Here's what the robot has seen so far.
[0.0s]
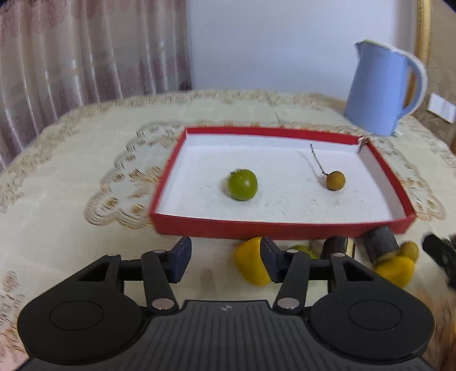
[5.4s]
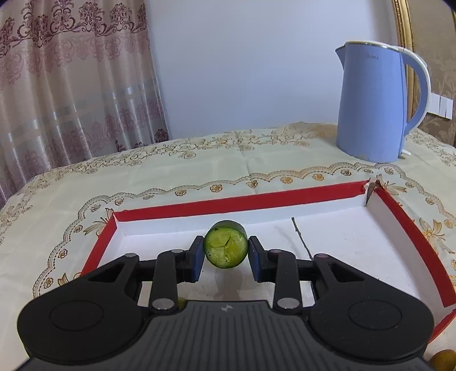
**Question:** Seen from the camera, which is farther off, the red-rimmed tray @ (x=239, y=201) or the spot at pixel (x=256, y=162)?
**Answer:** spot at pixel (x=256, y=162)

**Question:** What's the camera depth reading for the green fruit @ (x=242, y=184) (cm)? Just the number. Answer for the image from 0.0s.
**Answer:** 23.5

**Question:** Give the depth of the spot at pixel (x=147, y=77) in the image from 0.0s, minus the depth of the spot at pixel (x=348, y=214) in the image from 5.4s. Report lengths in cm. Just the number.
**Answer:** 77.9

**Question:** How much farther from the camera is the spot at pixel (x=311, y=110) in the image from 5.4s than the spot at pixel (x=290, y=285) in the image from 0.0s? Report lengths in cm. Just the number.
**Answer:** 90.0

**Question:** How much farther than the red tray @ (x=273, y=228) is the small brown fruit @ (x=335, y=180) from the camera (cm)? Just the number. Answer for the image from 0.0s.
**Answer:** 6.4

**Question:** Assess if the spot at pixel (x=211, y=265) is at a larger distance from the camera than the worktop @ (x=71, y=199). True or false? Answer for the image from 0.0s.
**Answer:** False

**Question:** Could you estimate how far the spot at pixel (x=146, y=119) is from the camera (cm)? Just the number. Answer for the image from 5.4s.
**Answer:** 113.0

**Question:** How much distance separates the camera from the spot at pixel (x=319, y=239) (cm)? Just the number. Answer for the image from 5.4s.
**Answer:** 20.1

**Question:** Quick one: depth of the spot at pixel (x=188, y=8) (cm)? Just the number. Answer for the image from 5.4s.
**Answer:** 80.4

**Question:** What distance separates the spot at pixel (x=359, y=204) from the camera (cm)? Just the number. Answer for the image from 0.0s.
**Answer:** 24.8

